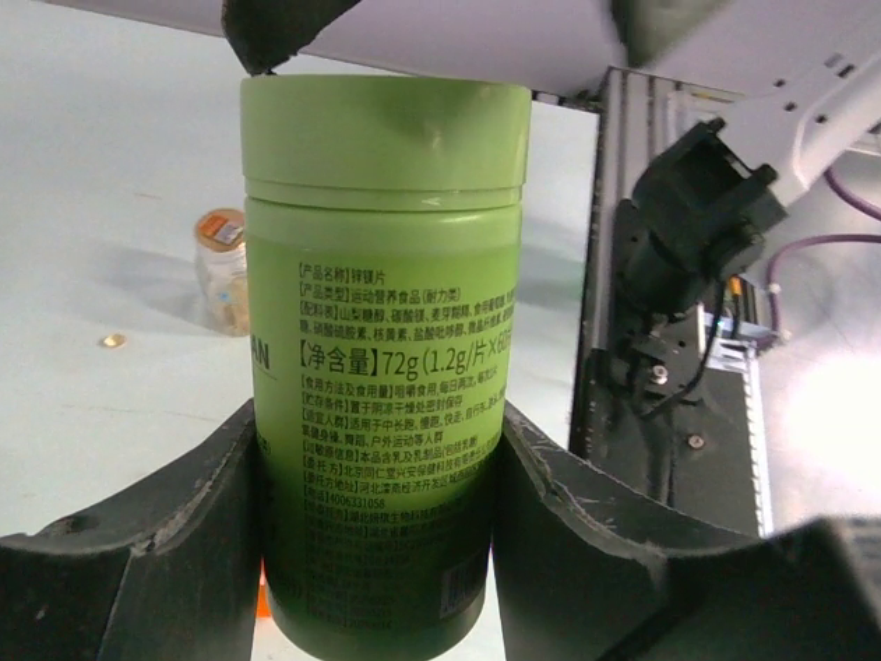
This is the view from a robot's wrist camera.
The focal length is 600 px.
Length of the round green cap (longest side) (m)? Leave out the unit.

0.045

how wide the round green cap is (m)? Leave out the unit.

0.018

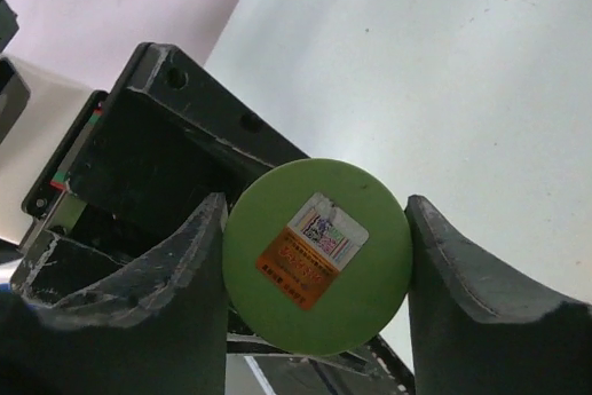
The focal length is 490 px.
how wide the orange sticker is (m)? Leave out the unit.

0.017

